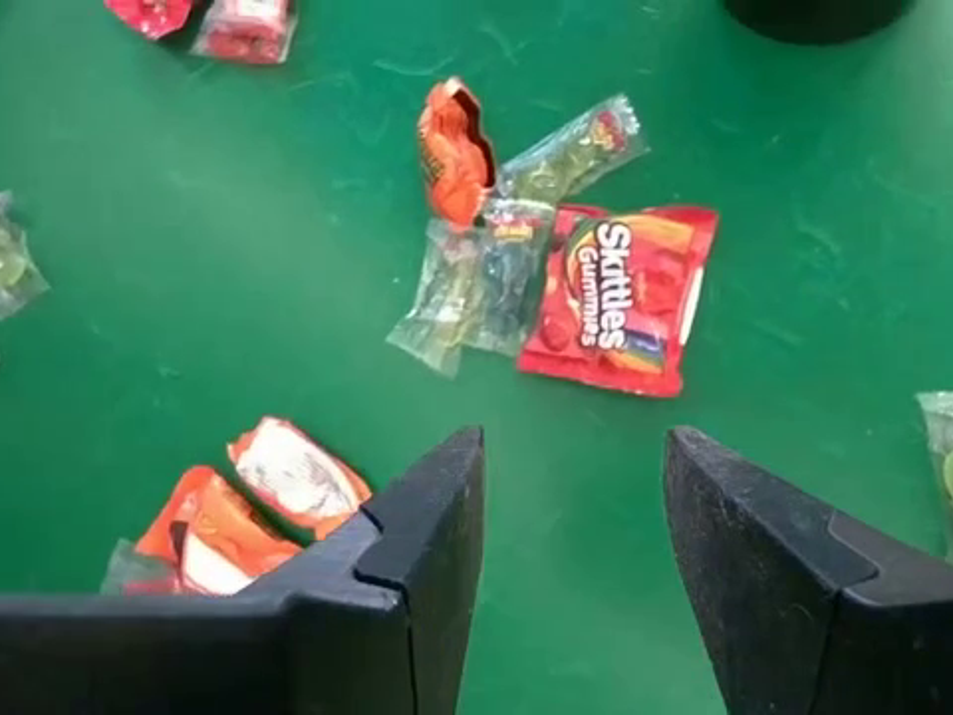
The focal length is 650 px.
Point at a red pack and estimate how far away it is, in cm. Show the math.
Position in the image: (626, 259)
Edge pixels: (597, 384), (634, 215)
Apparent span = sqrt((634 - 597)**2 + (384 - 215)**2) = 173 px
Physical span ~ 8.2 cm
Distance from the camera = focal length * physical span / apparent span = 650 * 8.2 / 173 = 30.8 cm
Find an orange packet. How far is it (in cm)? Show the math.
Position in the image: (459, 165)
Edge pixels: (444, 81), (469, 224)
Apparent span = sqrt((469 - 444)**2 + (224 - 81)**2) = 145 px
Physical span ~ 7.7 cm
Distance from the camera = focal length * physical span / apparent span = 650 * 7.7 / 145 = 34.5 cm
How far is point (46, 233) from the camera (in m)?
0.391
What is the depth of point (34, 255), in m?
0.390
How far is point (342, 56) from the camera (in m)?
0.373
